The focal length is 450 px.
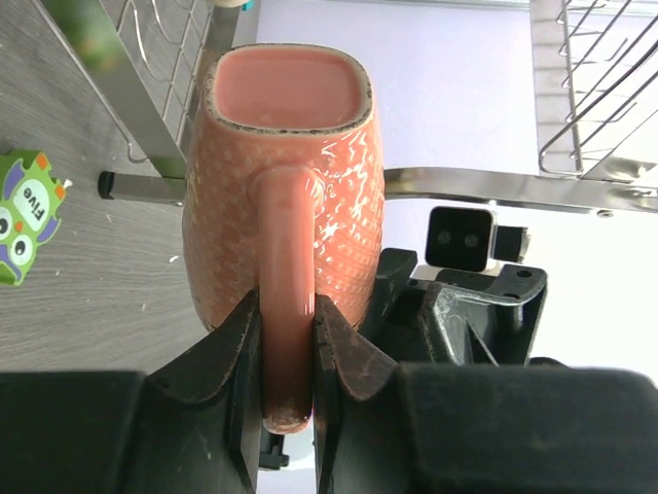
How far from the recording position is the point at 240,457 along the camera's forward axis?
0.270ft

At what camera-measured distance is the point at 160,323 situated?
0.51m

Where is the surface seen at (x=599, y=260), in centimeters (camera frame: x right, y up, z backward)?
(49.5, -2.6, -85.2)

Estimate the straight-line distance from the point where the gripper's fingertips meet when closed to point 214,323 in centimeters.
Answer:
2.7

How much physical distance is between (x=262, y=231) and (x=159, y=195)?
0.854 feet

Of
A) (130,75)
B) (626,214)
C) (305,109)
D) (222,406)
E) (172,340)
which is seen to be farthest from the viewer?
(172,340)

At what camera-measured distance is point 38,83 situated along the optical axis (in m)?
0.26

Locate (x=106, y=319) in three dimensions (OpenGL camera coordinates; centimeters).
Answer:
(-19.6, -6.4, -37.5)

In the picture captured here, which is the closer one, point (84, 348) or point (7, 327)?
point (7, 327)

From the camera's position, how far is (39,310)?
0.28m

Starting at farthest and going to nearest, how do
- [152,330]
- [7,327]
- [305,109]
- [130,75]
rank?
[152,330], [7,327], [130,75], [305,109]

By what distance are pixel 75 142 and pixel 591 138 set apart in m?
0.34

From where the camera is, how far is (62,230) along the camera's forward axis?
0.978 ft

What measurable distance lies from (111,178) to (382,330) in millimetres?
254

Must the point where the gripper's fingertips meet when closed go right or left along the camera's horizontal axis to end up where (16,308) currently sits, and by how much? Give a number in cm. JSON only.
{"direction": "left", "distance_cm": 18.0}

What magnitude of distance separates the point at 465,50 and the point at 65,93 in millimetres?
796

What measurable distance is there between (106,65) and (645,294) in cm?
94.5

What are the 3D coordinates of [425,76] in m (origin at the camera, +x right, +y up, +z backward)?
(0.185, 0.331, -0.883)

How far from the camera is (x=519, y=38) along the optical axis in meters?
0.89

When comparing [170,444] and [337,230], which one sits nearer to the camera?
[170,444]

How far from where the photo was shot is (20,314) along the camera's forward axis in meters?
0.26

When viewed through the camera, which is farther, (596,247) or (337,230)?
(596,247)

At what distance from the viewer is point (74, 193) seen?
12.17 inches

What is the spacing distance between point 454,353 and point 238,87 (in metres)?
0.14

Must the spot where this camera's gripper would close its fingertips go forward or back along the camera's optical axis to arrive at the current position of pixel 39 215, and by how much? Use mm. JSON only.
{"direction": "forward", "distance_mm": 98}

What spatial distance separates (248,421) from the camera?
3.71 inches

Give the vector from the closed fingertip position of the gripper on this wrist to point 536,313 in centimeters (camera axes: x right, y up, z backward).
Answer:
(12.4, -1.7, -9.6)
